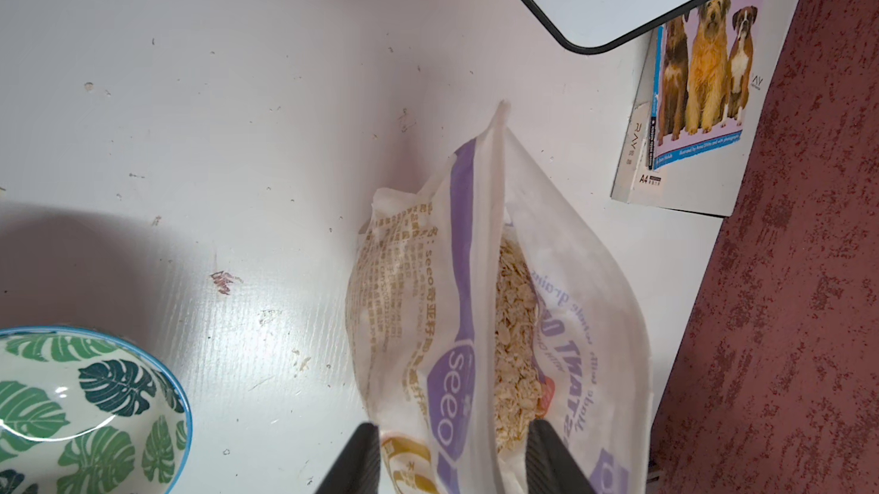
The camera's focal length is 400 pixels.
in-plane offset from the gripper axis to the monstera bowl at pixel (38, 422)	0.218 meters left, then 0.099 meters down.
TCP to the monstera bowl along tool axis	0.080 meters.
